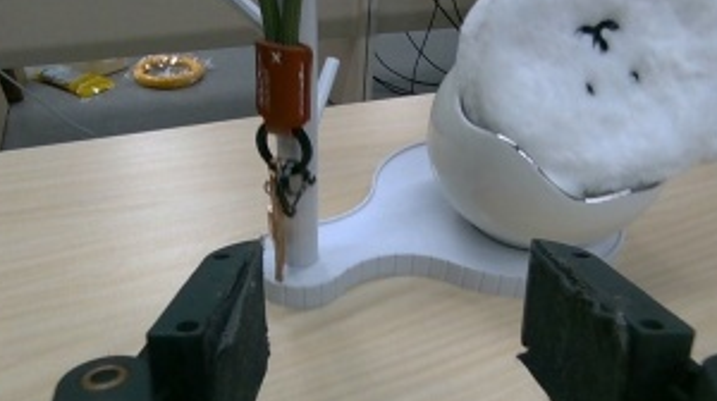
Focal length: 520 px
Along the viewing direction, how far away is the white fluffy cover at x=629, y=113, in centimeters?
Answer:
around 25.6 cm
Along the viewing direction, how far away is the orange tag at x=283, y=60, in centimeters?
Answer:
around 19.9 cm
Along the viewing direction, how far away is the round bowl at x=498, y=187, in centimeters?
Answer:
around 25.8 cm
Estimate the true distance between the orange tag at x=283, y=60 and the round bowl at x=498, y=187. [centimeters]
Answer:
around 12.3 cm
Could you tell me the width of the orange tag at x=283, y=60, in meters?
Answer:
around 0.021 m
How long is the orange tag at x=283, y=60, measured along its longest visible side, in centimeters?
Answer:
around 3.4 cm
